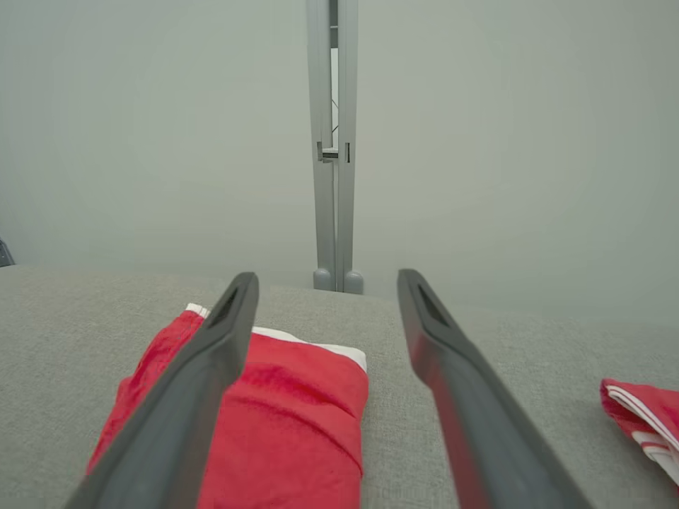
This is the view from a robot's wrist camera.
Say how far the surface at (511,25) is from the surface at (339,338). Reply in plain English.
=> About 501 millimetres, straight-line.
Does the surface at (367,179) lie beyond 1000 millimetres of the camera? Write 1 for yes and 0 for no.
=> 0
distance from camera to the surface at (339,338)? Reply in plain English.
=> Around 348 millimetres.
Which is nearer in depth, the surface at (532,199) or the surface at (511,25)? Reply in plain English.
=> Should be the surface at (511,25).
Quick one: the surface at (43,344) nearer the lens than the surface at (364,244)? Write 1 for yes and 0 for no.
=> 1
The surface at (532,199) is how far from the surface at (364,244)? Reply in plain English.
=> They're about 299 millimetres apart.
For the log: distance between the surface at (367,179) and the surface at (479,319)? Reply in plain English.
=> Straight line: 341 millimetres.
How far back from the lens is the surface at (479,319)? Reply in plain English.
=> Roughly 393 millimetres.
